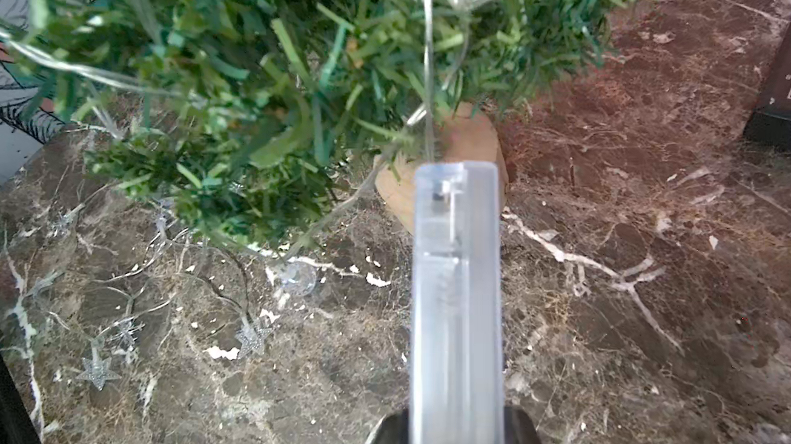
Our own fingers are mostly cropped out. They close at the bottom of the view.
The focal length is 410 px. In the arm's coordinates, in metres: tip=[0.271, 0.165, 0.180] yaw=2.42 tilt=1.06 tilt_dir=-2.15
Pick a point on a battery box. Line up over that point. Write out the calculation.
Battery box: at (455, 308)
Going straight down, the gripper lands at: (452, 436)
Error right in the image ≈ 0.007 m
Error up in the image ≈ 0.019 m
Image right, in the arm's axes = (cos(yaw), sin(yaw)) = (cos(2.42), sin(2.42)) = (-0.751, 0.661)
Image up, in the arm's axes = (-sin(yaw), cos(yaw)) = (-0.661, -0.751)
Move = error right × image right + error up × image up = 0.007 × (-0.751, 0.661) + 0.019 × (-0.661, -0.751) = (-0.018, -0.010) m
New position = tip + move = (0.271, 0.165) + (-0.018, -0.010) = (0.253, 0.155) m
Length of the move = √((-0.018)² + (-0.010)²) = 0.021 m
Lined up before moving (within 0.02 m)? 0.021 ≥ 0.02, so no
